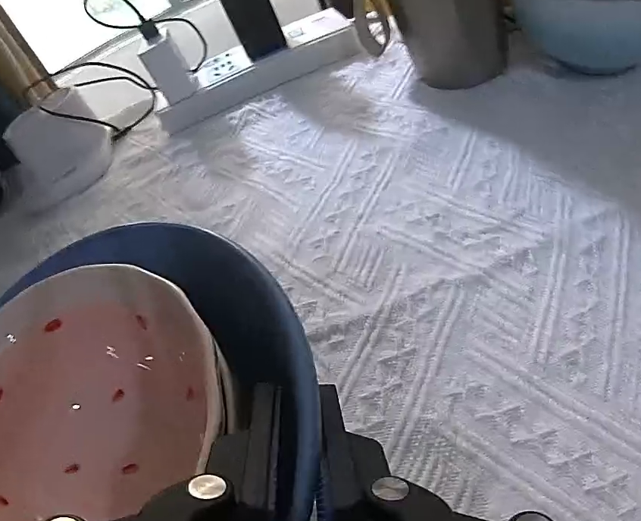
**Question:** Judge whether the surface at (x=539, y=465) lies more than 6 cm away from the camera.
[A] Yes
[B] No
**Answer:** [A]

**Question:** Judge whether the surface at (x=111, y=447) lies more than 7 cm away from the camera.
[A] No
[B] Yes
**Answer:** [B]

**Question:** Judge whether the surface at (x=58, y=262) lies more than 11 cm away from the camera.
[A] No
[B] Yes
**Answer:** [B]

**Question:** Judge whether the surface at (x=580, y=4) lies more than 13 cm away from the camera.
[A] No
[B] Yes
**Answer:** [B]

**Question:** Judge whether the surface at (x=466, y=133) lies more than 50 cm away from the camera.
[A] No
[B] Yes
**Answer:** [A]

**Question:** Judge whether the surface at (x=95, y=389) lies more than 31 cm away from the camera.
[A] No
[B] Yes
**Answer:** [A]

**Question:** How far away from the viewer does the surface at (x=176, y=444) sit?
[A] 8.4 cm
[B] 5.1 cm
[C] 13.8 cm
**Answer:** [C]

